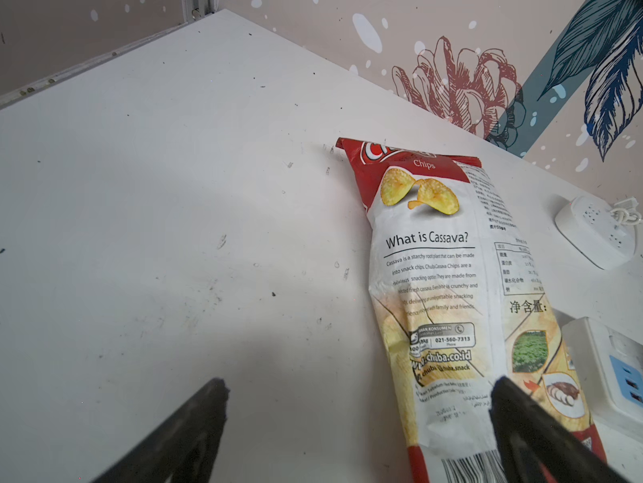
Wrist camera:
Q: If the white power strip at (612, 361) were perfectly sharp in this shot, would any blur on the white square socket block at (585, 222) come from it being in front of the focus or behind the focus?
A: behind the focus
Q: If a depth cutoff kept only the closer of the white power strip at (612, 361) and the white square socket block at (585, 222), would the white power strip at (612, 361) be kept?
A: yes
